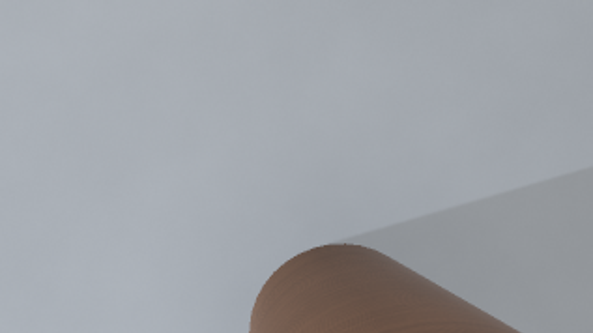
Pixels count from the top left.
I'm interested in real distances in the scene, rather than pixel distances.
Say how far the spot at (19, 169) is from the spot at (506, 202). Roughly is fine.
Approximately 0.14 m

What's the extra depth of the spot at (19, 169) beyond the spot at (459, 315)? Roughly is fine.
Approximately 0.05 m

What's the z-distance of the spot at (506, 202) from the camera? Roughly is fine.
Approximately 0.22 m

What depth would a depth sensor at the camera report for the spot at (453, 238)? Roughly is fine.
Approximately 0.22 m

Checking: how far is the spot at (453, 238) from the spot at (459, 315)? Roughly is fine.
Approximately 0.08 m

